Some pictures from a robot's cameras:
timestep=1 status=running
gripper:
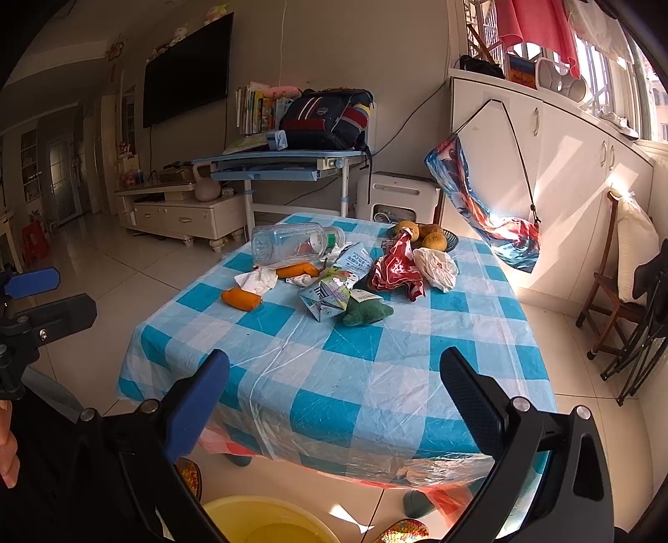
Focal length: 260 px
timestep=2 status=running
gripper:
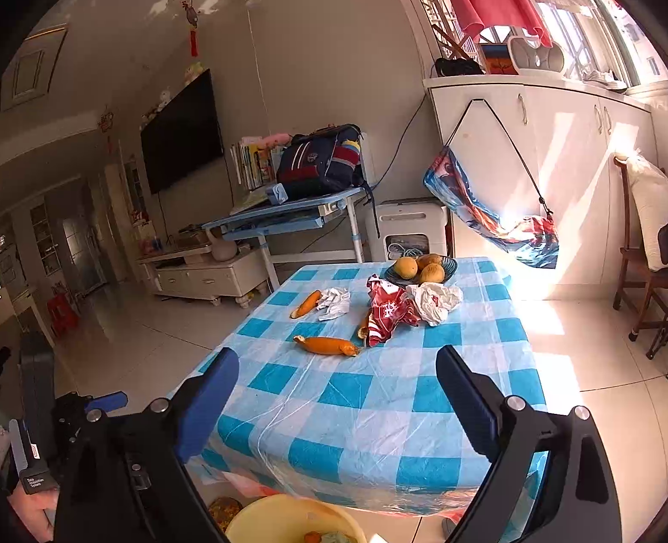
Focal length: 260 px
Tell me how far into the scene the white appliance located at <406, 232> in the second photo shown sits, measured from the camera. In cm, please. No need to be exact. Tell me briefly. Roughly 107 centimeters from the viewpoint.
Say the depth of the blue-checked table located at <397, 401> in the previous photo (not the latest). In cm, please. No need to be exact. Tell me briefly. Maybe 19 centimeters.
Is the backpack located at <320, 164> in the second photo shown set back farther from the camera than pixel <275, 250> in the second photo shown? nope
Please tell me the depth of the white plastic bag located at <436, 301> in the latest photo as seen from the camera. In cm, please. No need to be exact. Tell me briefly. Somewhere near 38 centimeters.
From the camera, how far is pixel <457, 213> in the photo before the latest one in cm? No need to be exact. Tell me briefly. Pixel <457, 213> in the photo before the latest one sits about 96 centimeters away.
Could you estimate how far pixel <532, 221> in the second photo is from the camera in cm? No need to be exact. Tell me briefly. 79 centimeters.
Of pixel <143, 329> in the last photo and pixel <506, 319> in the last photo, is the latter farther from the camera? nope
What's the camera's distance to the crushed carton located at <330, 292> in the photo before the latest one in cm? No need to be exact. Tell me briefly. About 27 centimeters from the camera.
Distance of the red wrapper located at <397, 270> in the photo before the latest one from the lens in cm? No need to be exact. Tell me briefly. Estimated at 35 centimeters.
